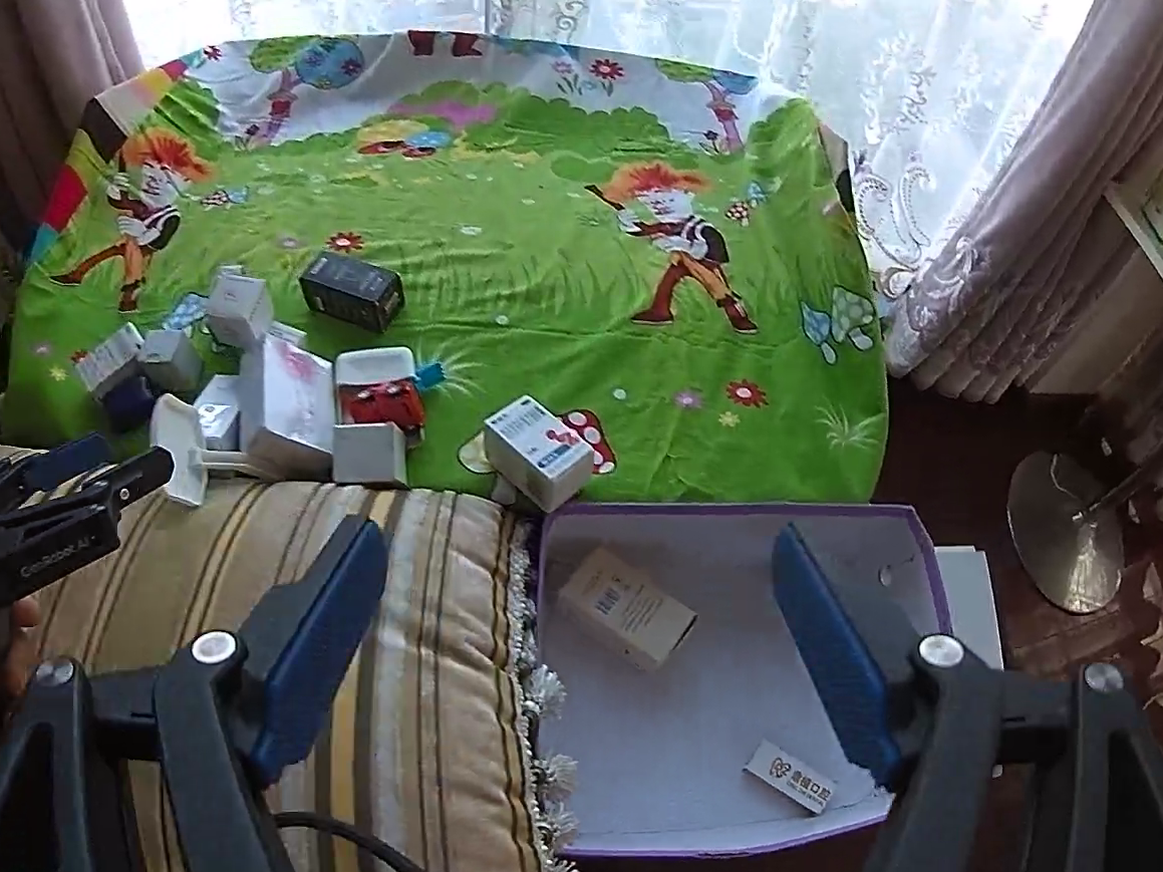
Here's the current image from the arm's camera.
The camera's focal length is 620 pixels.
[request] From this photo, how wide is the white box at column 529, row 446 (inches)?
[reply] about 3.0in
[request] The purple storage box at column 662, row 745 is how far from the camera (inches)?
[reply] about 16.3in
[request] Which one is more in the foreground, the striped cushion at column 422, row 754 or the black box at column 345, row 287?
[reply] the striped cushion
